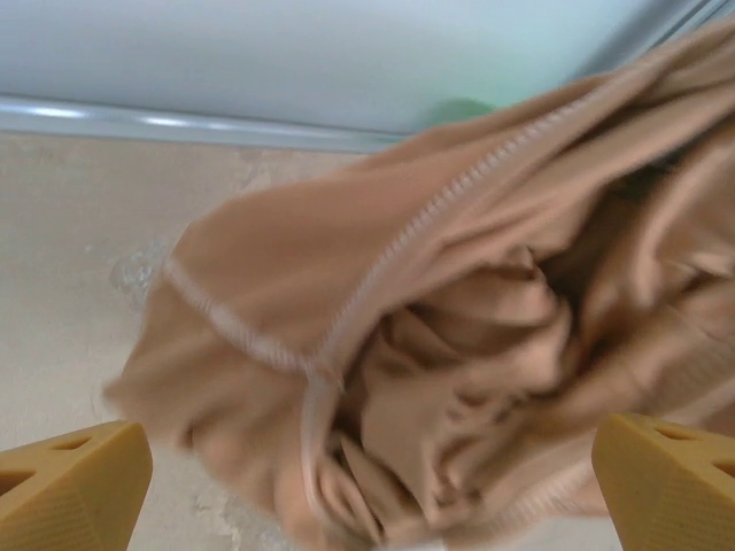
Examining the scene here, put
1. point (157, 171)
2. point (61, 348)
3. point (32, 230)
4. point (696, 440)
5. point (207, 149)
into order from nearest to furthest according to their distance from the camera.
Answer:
point (696, 440), point (61, 348), point (32, 230), point (157, 171), point (207, 149)

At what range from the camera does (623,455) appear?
0.276ft

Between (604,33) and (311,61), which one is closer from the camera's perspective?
(311,61)

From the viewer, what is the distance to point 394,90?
0.63m

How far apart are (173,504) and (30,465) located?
0.858ft

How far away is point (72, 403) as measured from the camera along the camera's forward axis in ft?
0.96

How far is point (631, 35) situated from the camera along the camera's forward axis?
2.225 ft

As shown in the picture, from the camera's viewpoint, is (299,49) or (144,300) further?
(299,49)

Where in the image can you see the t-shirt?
[436,344]

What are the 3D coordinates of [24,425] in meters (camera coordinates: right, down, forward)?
(-0.211, 0.096, 0.277)

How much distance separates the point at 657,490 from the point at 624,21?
2.669 ft

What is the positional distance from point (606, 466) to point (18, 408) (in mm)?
330

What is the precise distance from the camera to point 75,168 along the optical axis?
0.38 metres

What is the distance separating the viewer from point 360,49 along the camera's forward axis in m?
0.55

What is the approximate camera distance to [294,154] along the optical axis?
51.3cm

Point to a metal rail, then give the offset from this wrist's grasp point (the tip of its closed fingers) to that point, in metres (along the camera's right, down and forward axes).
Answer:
[172,121], offset (-0.195, -0.189, 0.361)

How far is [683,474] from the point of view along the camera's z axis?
0.07 meters

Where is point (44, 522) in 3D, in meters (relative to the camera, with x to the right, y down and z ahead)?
(-0.048, 0.037, 0.066)

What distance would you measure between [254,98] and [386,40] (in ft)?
0.59
